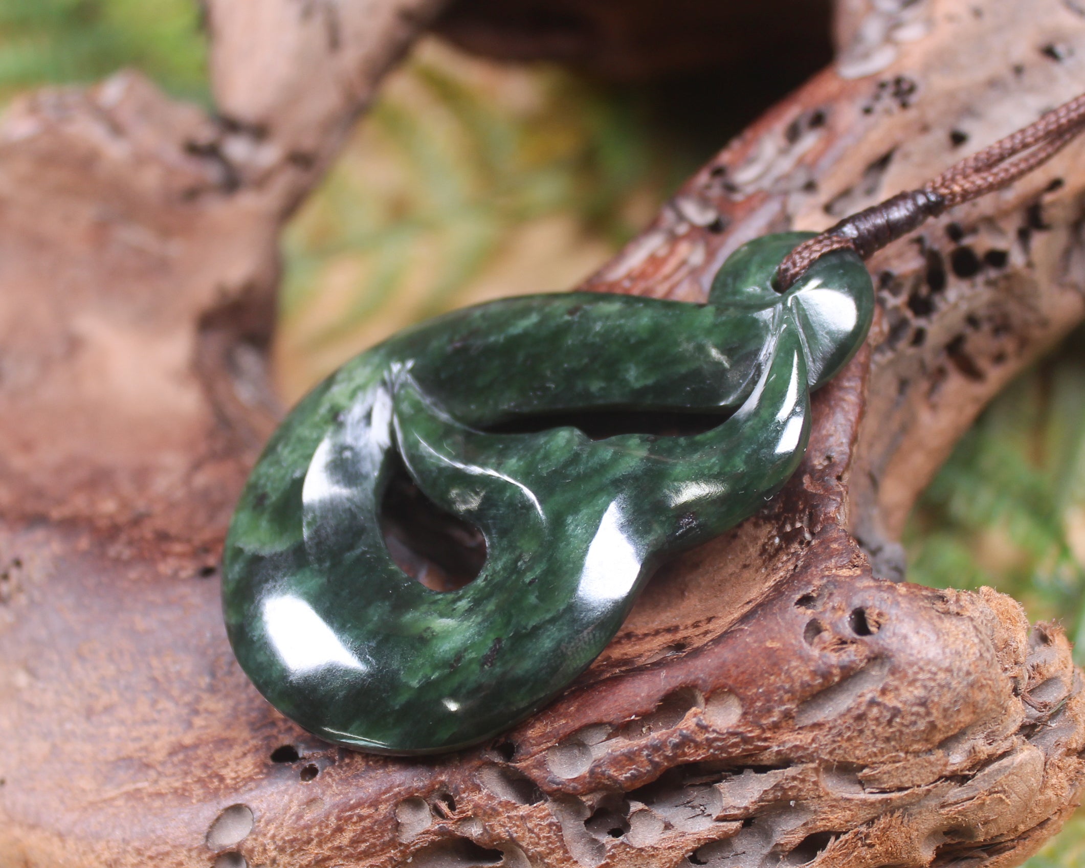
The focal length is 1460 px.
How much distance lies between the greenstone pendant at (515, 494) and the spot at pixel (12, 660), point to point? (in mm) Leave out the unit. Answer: 44
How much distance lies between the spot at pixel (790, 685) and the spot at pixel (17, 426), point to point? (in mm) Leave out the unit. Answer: 75
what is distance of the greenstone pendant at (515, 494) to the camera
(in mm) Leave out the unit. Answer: 99
